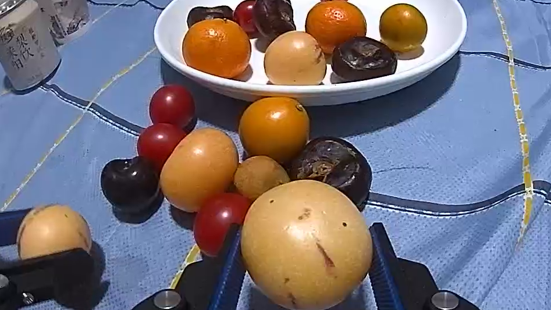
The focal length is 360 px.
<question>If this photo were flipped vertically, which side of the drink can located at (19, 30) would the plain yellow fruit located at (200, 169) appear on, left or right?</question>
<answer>right</answer>
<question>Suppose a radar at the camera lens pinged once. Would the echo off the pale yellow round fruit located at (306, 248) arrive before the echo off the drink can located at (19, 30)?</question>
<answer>yes</answer>
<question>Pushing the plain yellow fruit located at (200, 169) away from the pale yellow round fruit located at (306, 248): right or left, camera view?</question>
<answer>left</answer>
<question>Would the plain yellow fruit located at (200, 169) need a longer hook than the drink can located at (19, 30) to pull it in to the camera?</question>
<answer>no</answer>
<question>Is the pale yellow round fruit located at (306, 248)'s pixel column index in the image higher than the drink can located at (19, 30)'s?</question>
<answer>yes</answer>
